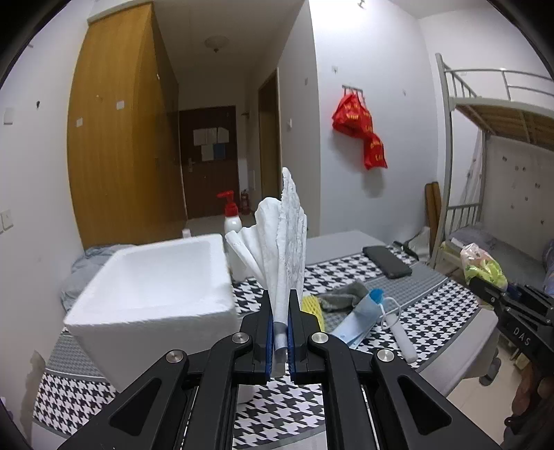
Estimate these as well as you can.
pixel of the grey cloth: (x=341, y=296)
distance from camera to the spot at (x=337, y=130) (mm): 1325
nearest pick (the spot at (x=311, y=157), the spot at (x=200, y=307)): spot at (x=200, y=307)
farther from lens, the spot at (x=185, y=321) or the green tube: Green tube not found
